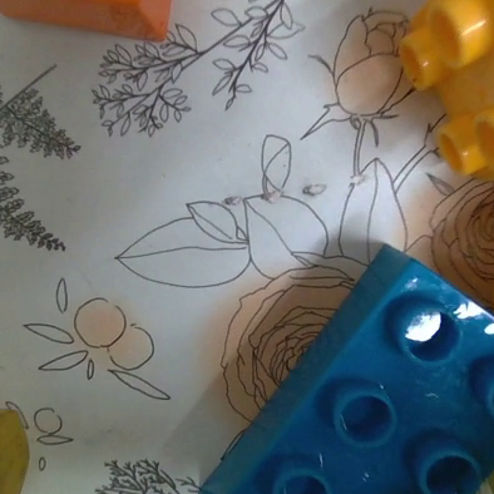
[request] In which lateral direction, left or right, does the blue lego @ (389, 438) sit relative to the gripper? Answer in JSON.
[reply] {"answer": "right"}
